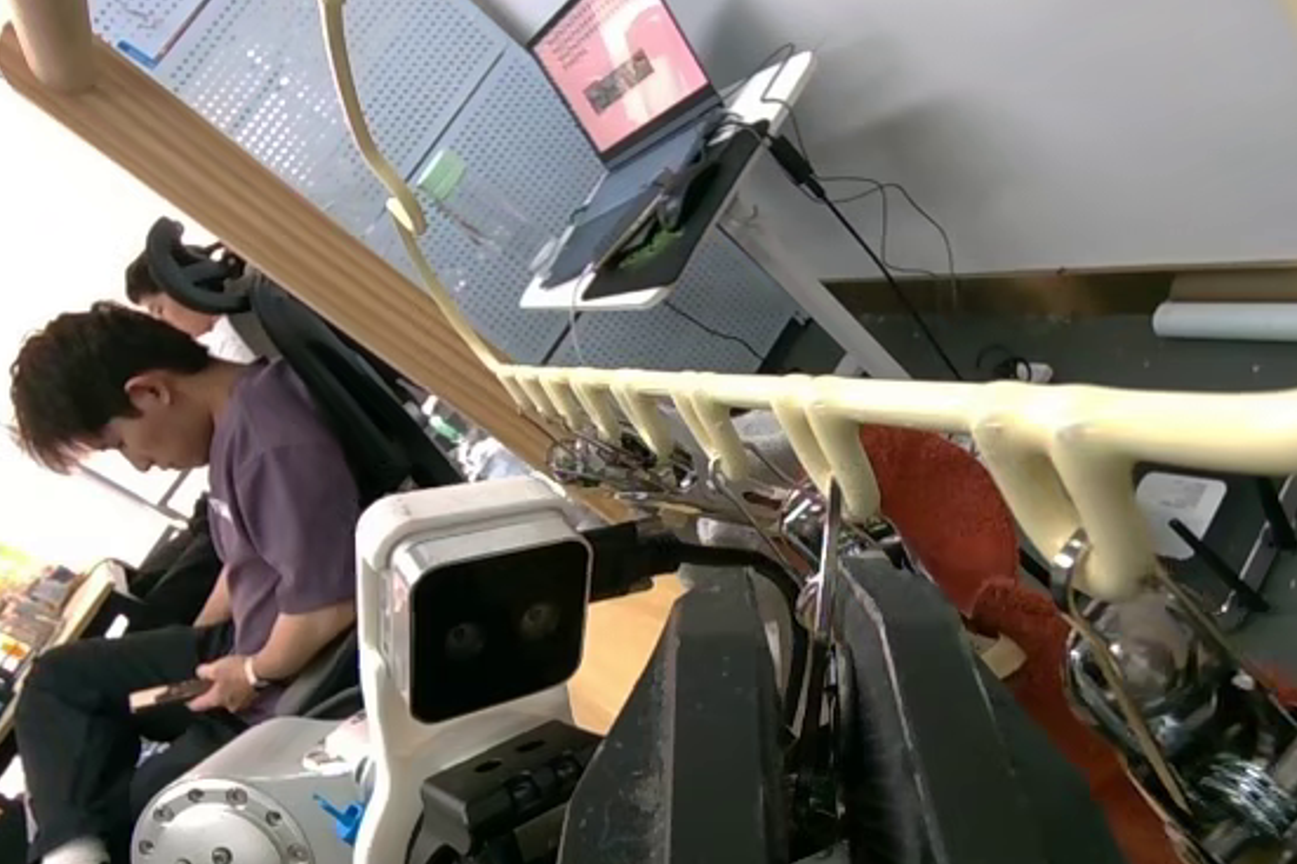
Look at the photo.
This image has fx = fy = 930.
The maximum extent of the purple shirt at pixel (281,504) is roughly 32 cm.
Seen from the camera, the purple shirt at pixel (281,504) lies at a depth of 114 cm.
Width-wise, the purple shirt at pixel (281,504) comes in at 20 cm.
